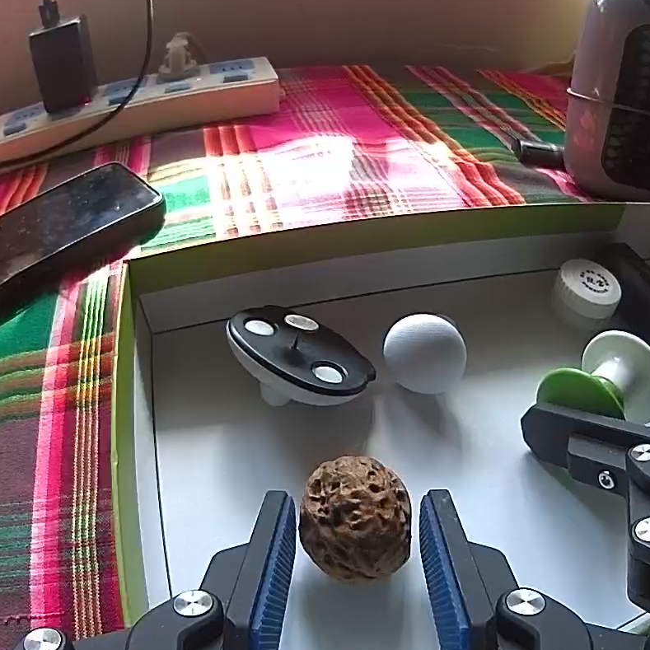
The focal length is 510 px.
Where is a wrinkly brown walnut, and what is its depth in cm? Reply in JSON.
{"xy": [356, 518], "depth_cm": 10.8}
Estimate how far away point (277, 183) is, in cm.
24.9
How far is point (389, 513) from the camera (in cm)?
11.0
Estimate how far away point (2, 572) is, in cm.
11.7
